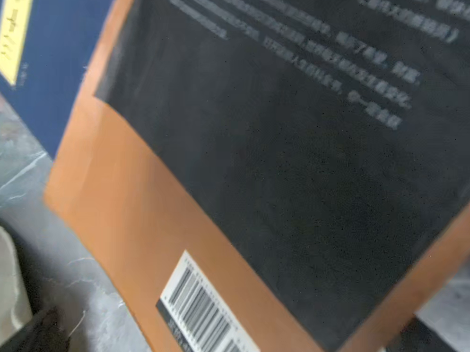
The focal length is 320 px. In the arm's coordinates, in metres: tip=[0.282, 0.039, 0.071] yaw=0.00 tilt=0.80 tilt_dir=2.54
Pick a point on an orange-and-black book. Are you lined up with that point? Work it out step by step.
Orange-and-black book: at (312, 85)
Spot straight below the gripper: (254, 293)
Offset right in the picture ~ 0.018 m
Offset up in the picture ~ 0.067 m
Picture right, in the arm's axes = (cos(yaw), sin(yaw)) = (cos(0.00), sin(0.00)) = (1.000, 0.000)
Picture up, in the arm's axes = (-sin(yaw), cos(yaw)) = (0.000, 1.000)
Move = offset right * picture right + offset up * picture up = 0.018 * (1.000, 0.000) + 0.067 * (0.000, 1.000) = (0.018, 0.067) m
Target = tip + move = (0.282, 0.039) + (0.018, 0.067) = (0.300, 0.106) m
Distance to move = sqrt(0.018**2 + 0.067**2) = 0.069 m
Lined up (within 0.02 m)? 0.069 >= 0.02, so no
